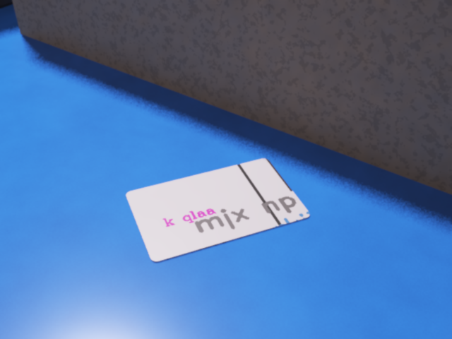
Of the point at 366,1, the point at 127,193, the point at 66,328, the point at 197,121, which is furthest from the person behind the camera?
the point at 197,121

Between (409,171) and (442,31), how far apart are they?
3.26 inches

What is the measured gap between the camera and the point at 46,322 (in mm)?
220

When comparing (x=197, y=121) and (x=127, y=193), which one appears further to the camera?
(x=197, y=121)

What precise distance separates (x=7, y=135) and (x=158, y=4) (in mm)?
127

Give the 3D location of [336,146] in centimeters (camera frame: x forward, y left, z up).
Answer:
(31.4, -6.7, 1.4)

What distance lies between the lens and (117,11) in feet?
1.185

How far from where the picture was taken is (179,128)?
33.3 cm

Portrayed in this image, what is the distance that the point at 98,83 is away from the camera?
1.239 feet

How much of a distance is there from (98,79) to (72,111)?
4.5cm

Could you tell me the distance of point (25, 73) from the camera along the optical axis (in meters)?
0.389

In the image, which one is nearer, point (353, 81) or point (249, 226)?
point (249, 226)

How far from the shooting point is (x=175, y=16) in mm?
333

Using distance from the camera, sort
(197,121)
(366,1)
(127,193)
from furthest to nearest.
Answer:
(197,121)
(127,193)
(366,1)

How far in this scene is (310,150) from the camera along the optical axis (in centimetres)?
31.7

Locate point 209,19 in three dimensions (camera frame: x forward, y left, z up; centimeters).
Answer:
(31.9, 1.0, 9.2)

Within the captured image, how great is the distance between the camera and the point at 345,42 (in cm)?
27.5

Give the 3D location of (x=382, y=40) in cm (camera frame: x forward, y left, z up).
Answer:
(26.3, -7.9, 6.5)

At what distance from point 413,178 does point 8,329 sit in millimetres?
221

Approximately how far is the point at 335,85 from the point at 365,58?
0.025m

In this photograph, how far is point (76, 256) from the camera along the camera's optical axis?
0.248m

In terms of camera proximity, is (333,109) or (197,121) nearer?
(333,109)
